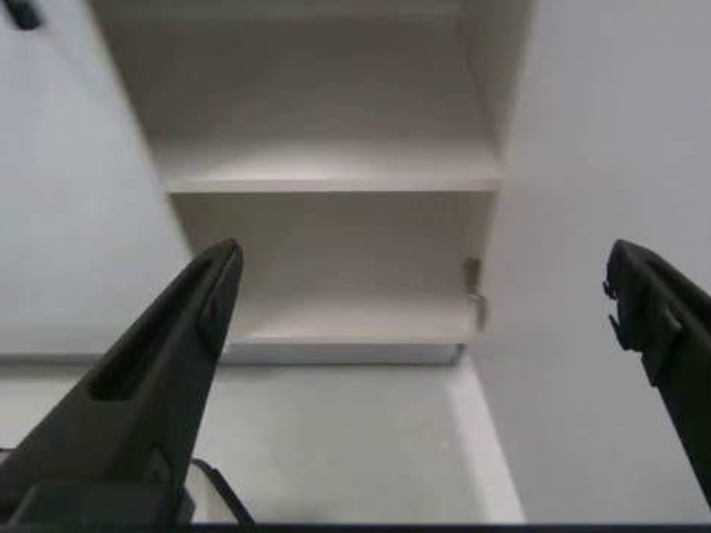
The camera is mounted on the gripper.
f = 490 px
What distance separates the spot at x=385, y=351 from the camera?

0.786 metres

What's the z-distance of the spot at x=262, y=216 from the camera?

0.875 metres

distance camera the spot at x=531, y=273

0.450 metres

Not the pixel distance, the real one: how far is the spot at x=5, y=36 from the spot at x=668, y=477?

0.588 metres

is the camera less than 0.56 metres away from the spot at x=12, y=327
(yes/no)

no

